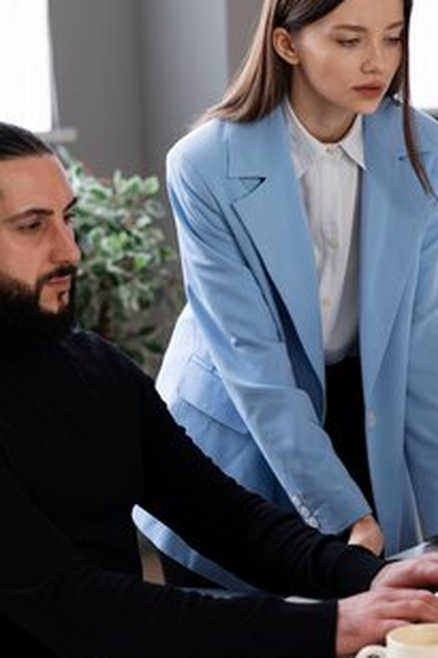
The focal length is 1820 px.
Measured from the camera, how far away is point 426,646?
1646mm

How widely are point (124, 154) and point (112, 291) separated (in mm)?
1057

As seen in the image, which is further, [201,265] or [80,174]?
[80,174]

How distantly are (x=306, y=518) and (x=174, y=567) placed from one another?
21 centimetres

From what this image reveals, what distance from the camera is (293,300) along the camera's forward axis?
2.66 metres

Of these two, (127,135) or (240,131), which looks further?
(127,135)

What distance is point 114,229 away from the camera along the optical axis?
4.75 meters

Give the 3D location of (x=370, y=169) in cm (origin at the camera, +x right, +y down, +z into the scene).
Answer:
(23, -24, 273)

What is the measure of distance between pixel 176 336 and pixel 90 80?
2791mm

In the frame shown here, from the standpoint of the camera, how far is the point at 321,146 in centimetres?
273

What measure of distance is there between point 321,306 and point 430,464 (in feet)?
0.94

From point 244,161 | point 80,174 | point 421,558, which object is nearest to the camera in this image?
point 421,558

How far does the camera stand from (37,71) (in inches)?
208

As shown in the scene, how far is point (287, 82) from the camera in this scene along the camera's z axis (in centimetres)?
273

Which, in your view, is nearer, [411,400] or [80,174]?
[411,400]

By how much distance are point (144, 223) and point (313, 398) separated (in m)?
2.15

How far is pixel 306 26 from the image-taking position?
2613 mm

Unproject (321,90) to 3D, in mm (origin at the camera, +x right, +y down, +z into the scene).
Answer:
(148, -344, 2619)

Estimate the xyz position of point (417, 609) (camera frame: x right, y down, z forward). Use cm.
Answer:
(22, 31, 205)

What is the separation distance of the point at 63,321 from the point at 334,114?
2.10 ft

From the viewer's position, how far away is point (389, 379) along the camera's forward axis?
2.71 meters

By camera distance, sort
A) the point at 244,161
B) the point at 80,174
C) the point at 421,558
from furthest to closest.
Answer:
the point at 80,174 > the point at 244,161 > the point at 421,558

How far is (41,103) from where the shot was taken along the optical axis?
5.30 metres
